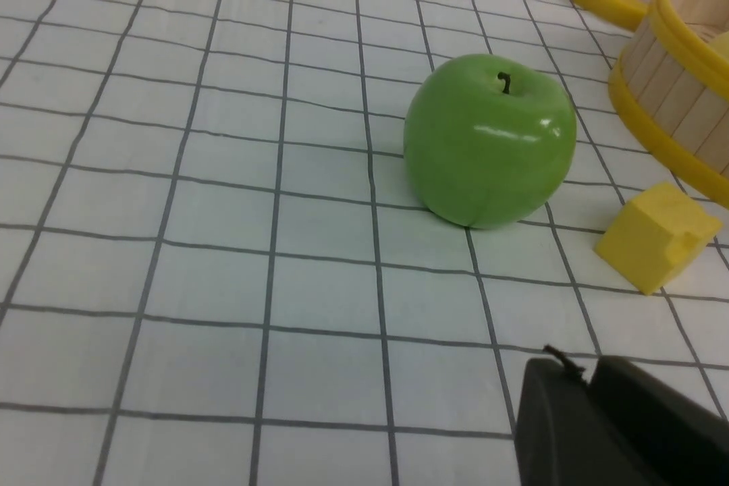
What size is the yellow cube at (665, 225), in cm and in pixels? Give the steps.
True size: about 4.8 cm
Opposite edges: (622, 275), (689, 198)
Size in the image = sqrt((689 - 622)^2 + (275 - 198)^2) = 102 px
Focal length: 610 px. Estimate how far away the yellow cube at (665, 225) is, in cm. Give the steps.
Distance = focal length * true size / size in the image = 610 * 4.8 / 102 = 28.7 cm
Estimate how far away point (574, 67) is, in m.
0.45
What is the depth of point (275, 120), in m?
0.34
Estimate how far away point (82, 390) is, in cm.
21.3
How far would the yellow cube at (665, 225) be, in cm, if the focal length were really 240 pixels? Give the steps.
Distance = focal length * true size / size in the image = 240 * 4.8 / 102 = 11.3 cm
